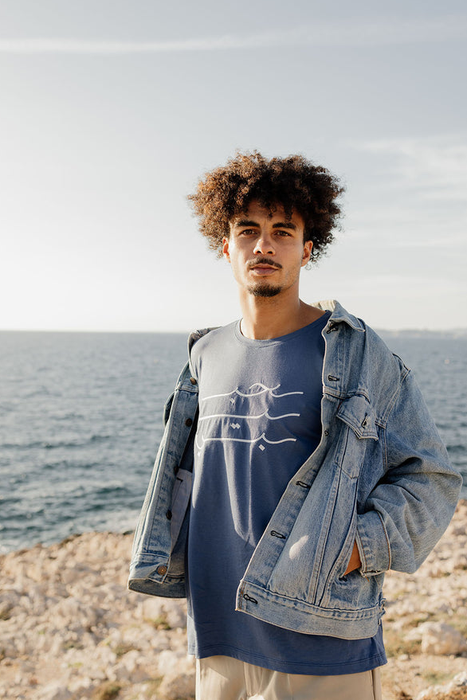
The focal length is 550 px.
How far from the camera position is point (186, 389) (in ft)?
11.1

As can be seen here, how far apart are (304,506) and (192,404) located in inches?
43.0

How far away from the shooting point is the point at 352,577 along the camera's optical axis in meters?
2.43

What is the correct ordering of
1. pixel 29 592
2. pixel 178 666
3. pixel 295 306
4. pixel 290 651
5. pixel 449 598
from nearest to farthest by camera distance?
pixel 290 651 < pixel 295 306 < pixel 178 666 < pixel 449 598 < pixel 29 592

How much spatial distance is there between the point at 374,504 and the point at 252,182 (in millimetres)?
1864

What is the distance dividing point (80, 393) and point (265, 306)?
45.9 m

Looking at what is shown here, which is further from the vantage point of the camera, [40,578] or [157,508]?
[40,578]

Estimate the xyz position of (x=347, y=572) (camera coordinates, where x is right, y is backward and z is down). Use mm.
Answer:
(494, -2412, 970)

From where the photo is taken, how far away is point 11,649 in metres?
6.49

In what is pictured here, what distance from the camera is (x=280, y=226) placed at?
3067 mm

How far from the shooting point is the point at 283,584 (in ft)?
7.99

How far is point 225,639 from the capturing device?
108 inches

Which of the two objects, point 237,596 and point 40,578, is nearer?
point 237,596

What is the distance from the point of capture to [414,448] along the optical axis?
2554 millimetres

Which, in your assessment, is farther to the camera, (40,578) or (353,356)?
(40,578)

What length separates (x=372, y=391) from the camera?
262 centimetres

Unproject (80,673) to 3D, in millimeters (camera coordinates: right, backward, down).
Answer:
(-1510, -5496, 3202)

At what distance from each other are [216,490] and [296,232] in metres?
1.47

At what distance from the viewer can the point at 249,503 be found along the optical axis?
2.70m

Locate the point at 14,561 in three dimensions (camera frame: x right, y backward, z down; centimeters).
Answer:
(-437, -1108, 423)

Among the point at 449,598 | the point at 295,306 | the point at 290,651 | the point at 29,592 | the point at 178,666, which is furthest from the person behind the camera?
the point at 29,592

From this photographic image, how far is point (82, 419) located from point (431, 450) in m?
32.7

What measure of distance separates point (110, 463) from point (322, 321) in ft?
66.7
